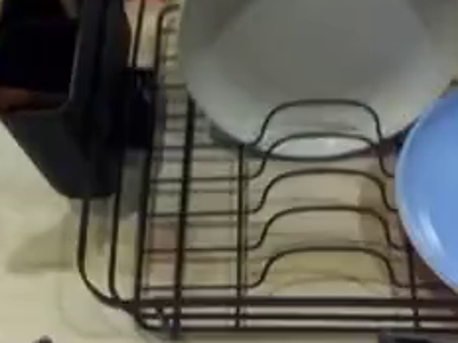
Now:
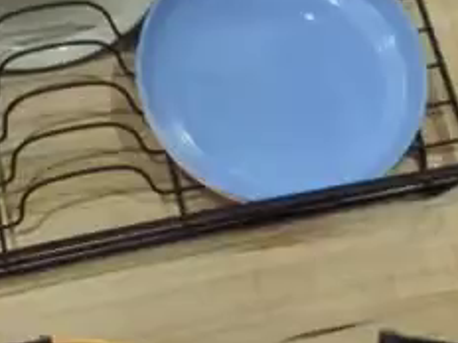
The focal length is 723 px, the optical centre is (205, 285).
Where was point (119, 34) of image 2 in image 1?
[382, 138]
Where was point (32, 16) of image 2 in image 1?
[310, 110]
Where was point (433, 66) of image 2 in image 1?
out of view
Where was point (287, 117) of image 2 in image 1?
out of view
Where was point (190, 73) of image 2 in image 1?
[446, 181]
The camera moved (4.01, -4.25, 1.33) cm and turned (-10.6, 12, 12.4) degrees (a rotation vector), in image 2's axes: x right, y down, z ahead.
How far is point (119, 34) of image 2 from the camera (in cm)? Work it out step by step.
Match in image 1: (382, 138)
Lens distortion: small
Without the rotation = (382, 138) rotated by (10.6, -12, -12.4) degrees = (182, -22)
Parallax in x = 182 - 119 = 63 px
Pixels from centre = 182 - 205 = -23 px
Depth = (focal length * move right - pixels from centre * move ahead) / parallax = (723 * 4.01 - (-23) * 1.33) / 63 = (2899.23 - (-30.59)) / 63 = 2929.82 / 63 = 46.5 cm
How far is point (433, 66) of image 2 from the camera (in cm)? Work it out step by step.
Match in image 1: out of view, so can't triangulate
Depth: about 49.4 cm
